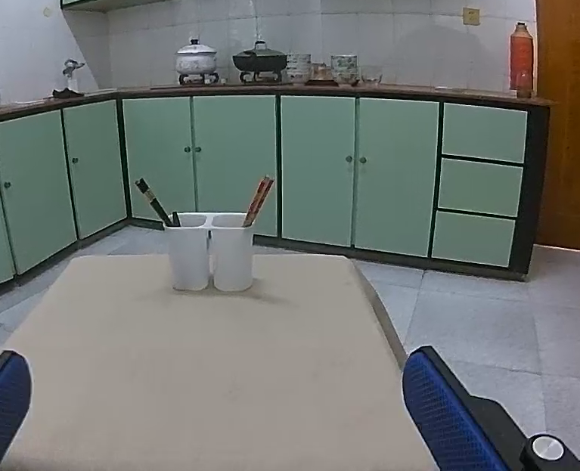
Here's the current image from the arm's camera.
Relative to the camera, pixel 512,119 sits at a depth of 1.7 m.
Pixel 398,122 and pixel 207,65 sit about 1.1 m from each other.
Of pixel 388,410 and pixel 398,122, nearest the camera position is pixel 388,410.
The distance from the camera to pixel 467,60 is 2.2 m.
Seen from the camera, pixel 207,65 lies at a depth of 2.4 m.
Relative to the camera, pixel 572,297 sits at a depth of 1.8 m.
